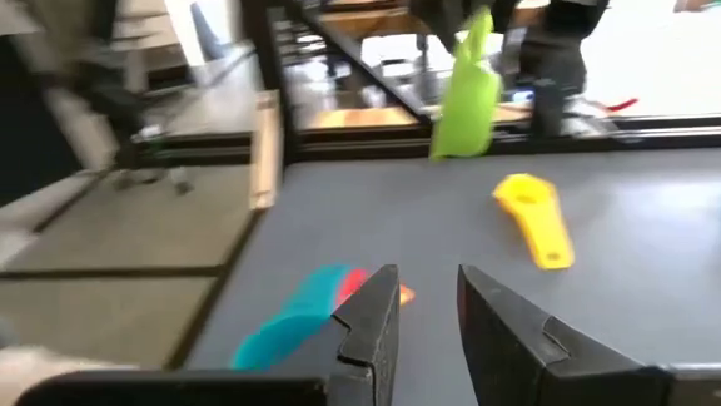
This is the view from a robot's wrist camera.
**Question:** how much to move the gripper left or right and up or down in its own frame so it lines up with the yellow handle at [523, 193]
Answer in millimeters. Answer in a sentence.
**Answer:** It's 128 millimetres to the right and 76 millimetres down in the gripper's frame.

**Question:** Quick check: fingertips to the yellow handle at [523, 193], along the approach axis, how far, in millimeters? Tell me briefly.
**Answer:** 340 millimetres in the pointing direction.

